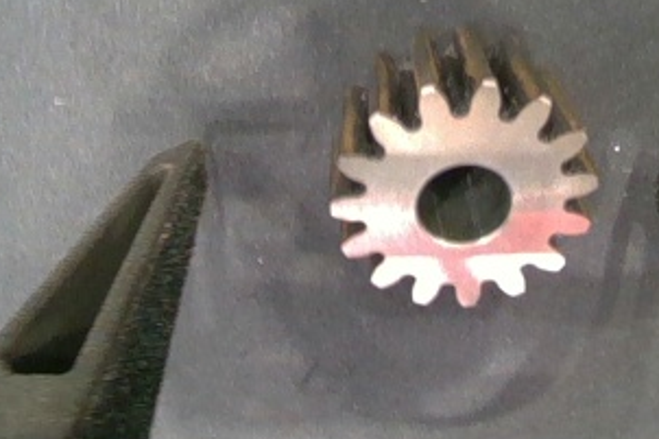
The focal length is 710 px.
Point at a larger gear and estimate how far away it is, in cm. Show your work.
Position in the image: (463, 160)
Opposite edges: (339, 148), (590, 192)
Apparent size = √((590 - 339)² + (192 - 148)²) = 255 px
Real size ≈ 4.1 cm
Depth = focal length × real size / apparent size = 710 × 4.1 / 255 = 11.4 cm
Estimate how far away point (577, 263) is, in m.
0.154
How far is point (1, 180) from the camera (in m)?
0.138
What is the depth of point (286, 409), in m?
0.176
